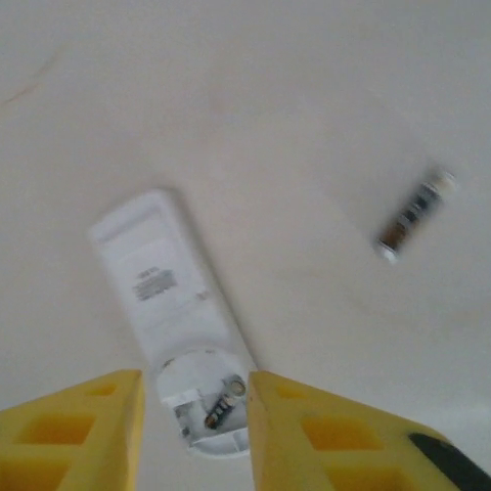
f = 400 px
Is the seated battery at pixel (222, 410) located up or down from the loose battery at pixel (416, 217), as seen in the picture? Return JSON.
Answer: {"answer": "down"}
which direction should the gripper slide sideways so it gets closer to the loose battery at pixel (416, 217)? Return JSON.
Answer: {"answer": "right"}
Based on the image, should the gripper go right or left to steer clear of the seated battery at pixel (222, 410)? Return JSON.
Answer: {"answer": "left"}
